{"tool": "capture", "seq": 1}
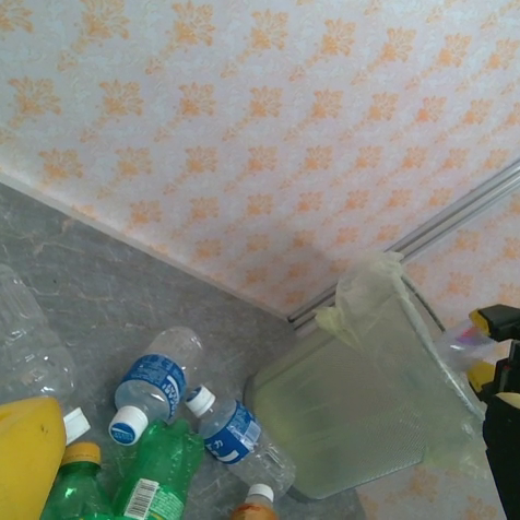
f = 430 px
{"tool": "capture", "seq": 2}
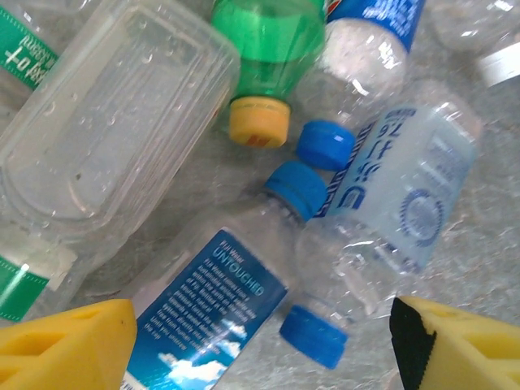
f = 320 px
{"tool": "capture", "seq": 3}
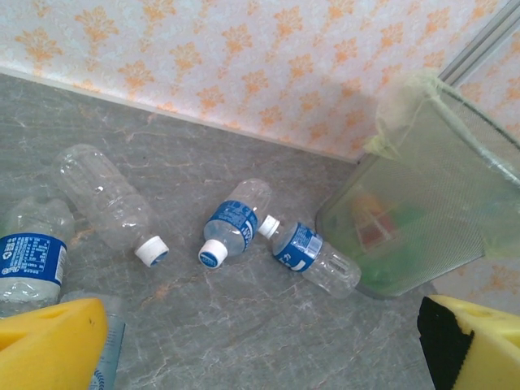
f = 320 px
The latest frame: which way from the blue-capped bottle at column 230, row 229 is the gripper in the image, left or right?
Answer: Right
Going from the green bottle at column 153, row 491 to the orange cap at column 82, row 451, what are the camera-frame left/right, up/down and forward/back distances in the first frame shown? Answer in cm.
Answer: 5.4 cm to the left, 3.9 cm up, 1.2 cm back
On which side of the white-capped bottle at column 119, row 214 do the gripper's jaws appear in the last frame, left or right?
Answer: Right
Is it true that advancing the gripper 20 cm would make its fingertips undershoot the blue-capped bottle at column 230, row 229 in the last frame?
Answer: Yes
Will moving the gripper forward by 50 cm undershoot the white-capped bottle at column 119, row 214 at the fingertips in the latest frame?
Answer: No
